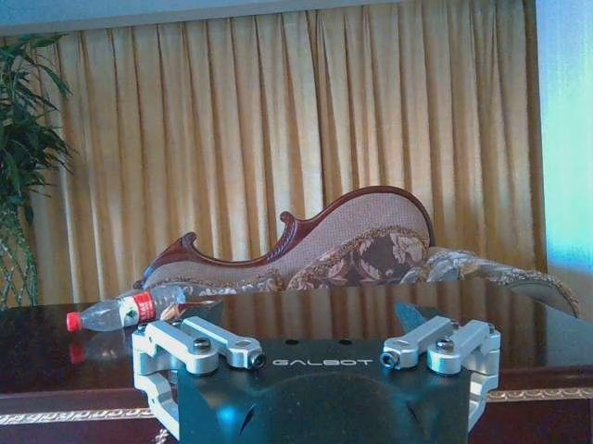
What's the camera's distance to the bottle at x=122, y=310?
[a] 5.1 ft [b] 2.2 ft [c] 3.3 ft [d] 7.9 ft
b
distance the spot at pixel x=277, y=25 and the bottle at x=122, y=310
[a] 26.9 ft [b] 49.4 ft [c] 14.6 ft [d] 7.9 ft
d
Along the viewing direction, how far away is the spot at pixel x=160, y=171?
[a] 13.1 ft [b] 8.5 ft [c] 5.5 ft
b
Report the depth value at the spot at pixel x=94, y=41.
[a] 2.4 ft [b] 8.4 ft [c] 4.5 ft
b
